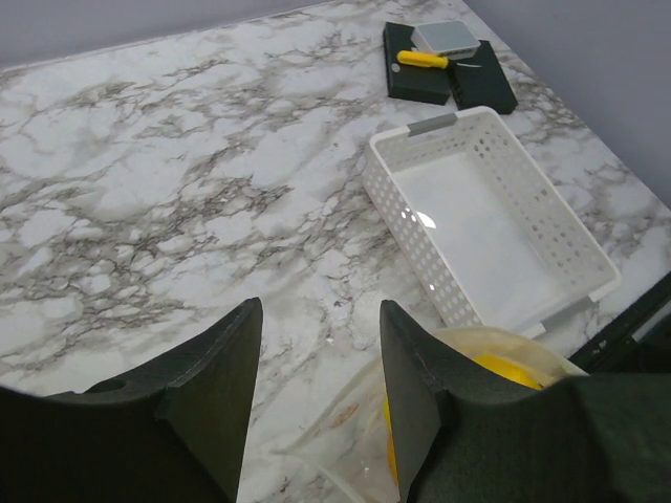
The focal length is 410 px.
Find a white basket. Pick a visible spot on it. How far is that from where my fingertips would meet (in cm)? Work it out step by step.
Where the fingertips would meet: at (320, 308), depth ≈ 14.9 cm
White basket: at (501, 256), depth ≈ 57.0 cm
Forward = object depth - fingertip depth = 57.0 - 14.9 = 42.1 cm
Right of the fingertips ≈ 23.3 cm
Down from the fingertips ≈ -1.9 cm
Distance = √(forward² + right² + down²) = √(42.1² + 23.3² + (-1.9)²) = 48.2 cm
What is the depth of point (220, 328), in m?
0.113
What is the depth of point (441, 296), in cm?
48.7
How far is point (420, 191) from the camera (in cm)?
59.2
